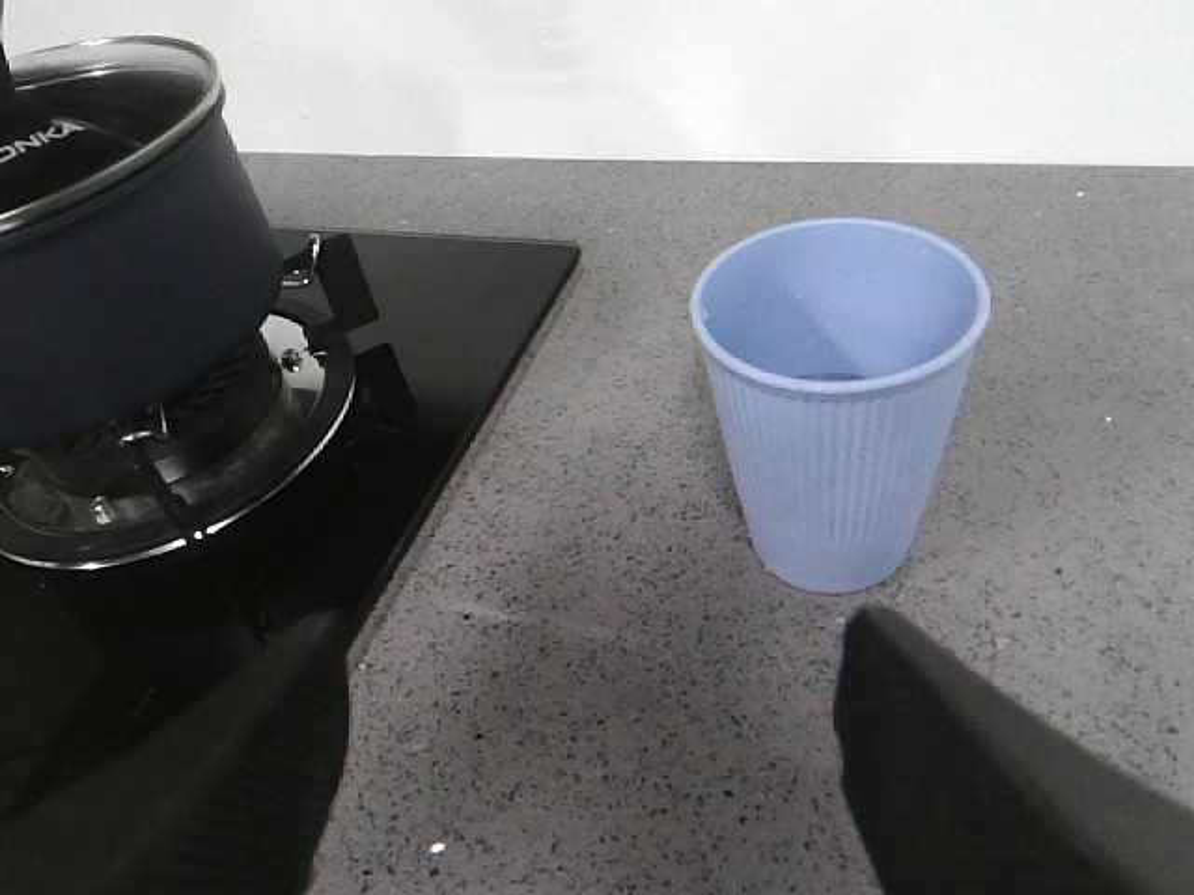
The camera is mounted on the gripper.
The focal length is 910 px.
Input: Measured horizontally, which is nearer the left border of the photo: the lid or the ribbed light blue cup?
Output: The lid.
Input: Of the lid and the ribbed light blue cup, how many sit further left in the photo than the ribbed light blue cup: one or none?
Output: One.
